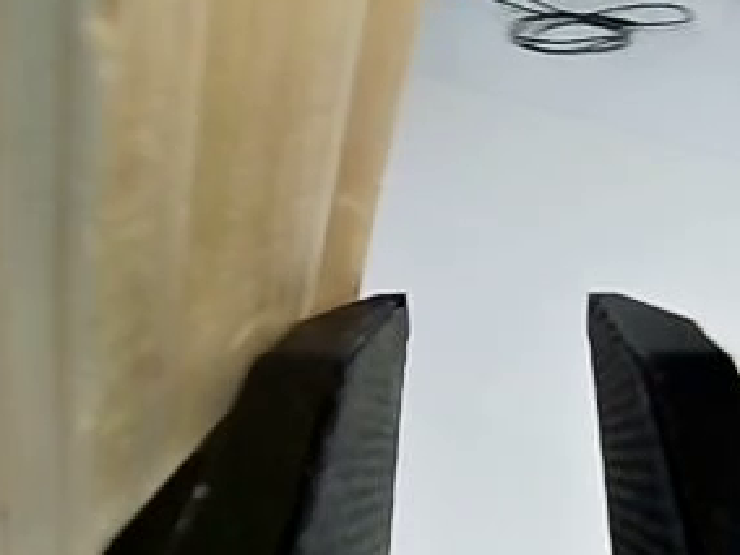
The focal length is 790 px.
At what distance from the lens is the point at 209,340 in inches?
3.42

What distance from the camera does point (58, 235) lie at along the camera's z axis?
77mm

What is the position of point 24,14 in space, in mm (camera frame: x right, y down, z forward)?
(-28, -22, 73)

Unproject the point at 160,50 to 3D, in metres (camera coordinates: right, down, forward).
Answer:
(-0.018, -0.020, 0.073)

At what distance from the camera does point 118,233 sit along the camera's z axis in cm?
7.6

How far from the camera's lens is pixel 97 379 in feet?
0.268

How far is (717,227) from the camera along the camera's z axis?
400 mm

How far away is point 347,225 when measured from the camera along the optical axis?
9.7cm

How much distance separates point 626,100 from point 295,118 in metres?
0.506

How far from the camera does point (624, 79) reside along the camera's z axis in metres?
0.572

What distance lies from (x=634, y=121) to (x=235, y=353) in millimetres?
481

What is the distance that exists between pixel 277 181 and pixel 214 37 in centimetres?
1.6

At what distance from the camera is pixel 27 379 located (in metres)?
0.086

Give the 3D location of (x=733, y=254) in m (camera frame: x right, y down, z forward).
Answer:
(0.185, -0.012, 0.380)

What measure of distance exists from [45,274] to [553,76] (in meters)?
0.553

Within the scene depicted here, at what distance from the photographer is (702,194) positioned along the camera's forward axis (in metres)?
0.429

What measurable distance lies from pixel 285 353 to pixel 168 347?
0.49 inches
